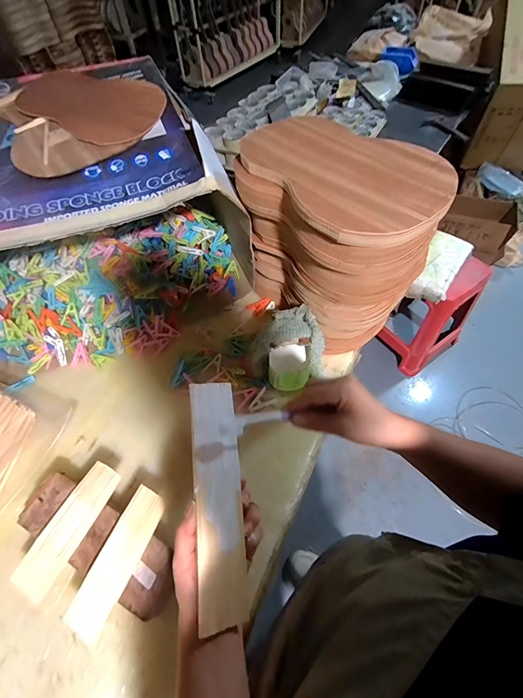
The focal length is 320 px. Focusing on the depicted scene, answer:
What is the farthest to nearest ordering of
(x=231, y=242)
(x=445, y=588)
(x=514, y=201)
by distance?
(x=514, y=201) > (x=231, y=242) > (x=445, y=588)

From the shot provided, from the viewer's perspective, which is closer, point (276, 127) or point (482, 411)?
point (276, 127)

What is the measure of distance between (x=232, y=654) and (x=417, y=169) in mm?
640

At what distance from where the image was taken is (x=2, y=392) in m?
0.61

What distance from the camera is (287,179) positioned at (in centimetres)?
46.5

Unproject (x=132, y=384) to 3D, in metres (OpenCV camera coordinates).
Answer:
(-0.266, 0.074, 0.665)

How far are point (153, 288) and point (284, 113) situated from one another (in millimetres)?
875

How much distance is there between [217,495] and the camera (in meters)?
0.34

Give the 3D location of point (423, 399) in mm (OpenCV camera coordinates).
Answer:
(747, 232, 1486)

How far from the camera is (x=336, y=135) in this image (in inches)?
21.04

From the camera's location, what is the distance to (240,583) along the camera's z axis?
33.2 cm

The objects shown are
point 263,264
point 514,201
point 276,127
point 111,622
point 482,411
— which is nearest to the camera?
point 111,622

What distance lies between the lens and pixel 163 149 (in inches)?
21.96

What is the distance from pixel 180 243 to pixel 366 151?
0.42 m

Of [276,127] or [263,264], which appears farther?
[263,264]

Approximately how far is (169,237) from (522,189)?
1983 mm

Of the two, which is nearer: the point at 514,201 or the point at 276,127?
the point at 276,127

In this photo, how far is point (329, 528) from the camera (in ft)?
3.98

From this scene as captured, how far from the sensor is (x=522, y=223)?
1.69m

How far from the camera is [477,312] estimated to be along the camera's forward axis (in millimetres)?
1724

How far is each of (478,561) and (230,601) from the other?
0.23 metres

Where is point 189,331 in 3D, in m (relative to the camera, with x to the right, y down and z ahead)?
(-0.158, -0.039, 0.710)

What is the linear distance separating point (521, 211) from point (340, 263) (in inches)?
72.09
